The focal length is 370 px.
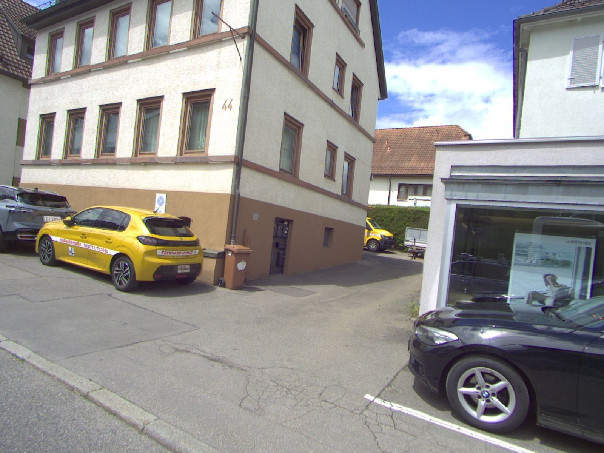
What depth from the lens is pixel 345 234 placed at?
14.5 metres

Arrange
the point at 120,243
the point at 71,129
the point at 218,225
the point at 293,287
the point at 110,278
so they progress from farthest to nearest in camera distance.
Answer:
the point at 71,129 > the point at 293,287 > the point at 218,225 > the point at 110,278 > the point at 120,243

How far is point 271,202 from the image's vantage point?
9.93 metres

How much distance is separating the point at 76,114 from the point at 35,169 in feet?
9.35

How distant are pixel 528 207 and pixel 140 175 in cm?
904

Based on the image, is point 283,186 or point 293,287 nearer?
point 293,287

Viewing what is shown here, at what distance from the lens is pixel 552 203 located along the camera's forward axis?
4.95 metres

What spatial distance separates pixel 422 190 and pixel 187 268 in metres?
24.3

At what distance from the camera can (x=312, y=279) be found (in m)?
10.8

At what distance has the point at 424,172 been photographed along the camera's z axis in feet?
91.8

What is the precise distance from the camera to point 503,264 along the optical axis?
10794mm

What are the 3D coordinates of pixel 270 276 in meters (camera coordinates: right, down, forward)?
(-0.89, 1.34, 10.34)

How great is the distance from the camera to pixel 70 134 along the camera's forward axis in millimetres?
12154

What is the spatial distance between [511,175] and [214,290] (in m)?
5.79

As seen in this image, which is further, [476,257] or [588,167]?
[476,257]

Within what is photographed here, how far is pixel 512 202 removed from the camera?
206 inches

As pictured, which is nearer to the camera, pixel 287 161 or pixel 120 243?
pixel 120 243

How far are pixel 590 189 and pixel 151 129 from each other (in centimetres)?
1004

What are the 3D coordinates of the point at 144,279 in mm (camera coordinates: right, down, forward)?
(-2773, 905, 6406)

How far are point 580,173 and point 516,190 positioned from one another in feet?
3.61

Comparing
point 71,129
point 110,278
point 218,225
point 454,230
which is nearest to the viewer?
point 454,230

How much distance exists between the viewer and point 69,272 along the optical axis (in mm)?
7429

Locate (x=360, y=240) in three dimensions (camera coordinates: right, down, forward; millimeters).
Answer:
(2469, 575, 15888)
